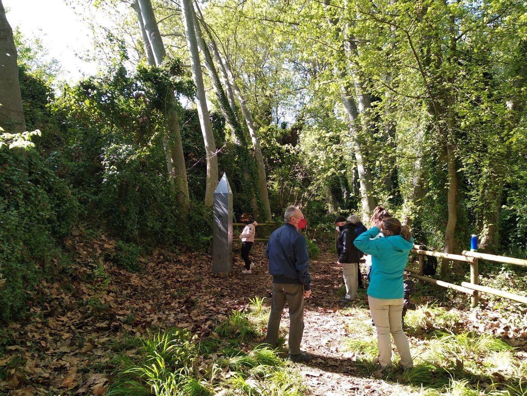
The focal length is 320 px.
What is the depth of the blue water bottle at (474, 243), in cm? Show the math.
Edges: (474, 234), (474, 251)
Actual size ~ 30.1 cm
Size in pixels = 251 - 234 = 17 px
Distance from the camera = focal length * actual size / size in pixels = 320 * 30.1 / 17 = 566.6 cm
